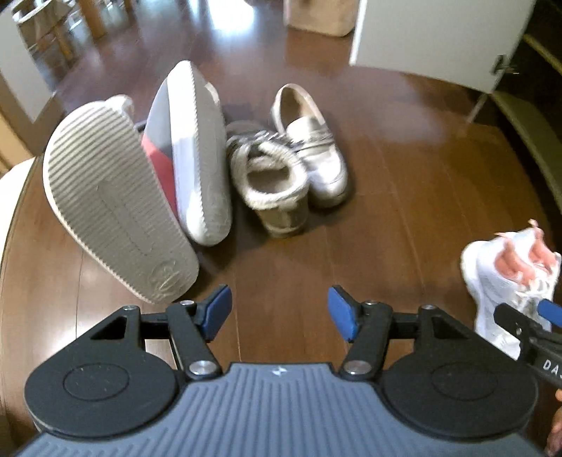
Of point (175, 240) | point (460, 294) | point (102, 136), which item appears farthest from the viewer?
point (460, 294)

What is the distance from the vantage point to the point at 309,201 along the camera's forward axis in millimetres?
417

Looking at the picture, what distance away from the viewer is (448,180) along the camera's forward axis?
18.75 inches

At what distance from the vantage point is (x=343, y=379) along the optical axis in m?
0.059

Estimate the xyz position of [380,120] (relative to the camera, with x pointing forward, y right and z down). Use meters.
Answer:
(0.542, 0.215, -0.256)

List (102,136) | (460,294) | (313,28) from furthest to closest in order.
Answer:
1. (313,28)
2. (460,294)
3. (102,136)

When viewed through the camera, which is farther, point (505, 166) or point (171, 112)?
point (505, 166)

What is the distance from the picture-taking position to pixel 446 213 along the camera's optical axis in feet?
1.449

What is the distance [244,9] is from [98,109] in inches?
45.06

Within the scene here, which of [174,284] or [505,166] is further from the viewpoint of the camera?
[505,166]

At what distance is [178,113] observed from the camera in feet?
0.935

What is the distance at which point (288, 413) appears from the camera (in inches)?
1.83

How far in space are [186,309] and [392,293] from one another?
1.139 feet

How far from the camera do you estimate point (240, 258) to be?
0.389 metres

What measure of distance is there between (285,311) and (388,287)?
0.160m

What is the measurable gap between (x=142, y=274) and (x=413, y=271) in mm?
387

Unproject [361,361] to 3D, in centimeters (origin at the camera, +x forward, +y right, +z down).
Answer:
(6.4, 2.1, 3.5)

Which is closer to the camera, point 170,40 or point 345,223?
point 345,223

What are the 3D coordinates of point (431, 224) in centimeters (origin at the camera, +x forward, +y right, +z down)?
(43.1, 26.3, -1.6)

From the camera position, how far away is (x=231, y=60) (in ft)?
2.092

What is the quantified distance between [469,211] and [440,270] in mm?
164

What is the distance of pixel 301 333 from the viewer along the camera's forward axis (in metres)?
0.348

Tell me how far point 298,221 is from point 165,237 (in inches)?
7.66
